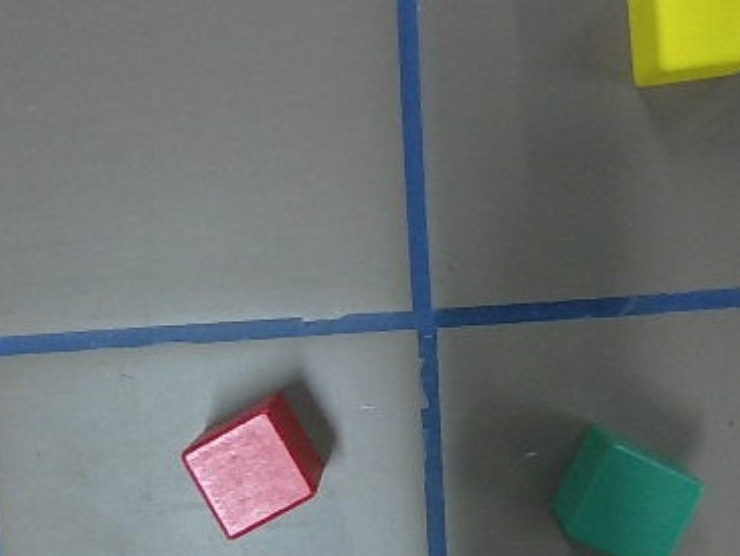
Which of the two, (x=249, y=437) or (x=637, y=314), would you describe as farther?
(x=637, y=314)

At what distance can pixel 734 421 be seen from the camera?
47.6cm

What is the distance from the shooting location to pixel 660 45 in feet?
1.377

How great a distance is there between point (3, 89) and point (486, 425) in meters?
0.295

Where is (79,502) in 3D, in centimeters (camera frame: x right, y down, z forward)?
(-15.2, 11.8, 48.2)

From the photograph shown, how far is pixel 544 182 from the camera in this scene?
0.471 m

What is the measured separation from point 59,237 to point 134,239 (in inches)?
1.49

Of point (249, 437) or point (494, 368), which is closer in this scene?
point (249, 437)

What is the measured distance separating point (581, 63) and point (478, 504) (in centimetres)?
22.6

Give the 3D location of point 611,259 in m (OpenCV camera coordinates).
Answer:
(0.120, -0.009, 0.473)

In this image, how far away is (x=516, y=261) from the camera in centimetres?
47.4

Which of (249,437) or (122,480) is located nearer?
(249,437)

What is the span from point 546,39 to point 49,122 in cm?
24.8

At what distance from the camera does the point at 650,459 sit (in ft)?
1.411

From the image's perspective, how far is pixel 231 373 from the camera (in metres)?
0.478

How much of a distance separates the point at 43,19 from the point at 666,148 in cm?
31.1

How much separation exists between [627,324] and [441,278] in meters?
0.097

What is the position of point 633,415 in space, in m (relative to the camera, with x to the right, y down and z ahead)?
(0.135, 0.070, 0.477)

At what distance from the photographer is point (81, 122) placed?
471mm

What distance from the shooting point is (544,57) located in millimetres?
468

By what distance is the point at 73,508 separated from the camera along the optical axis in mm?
482
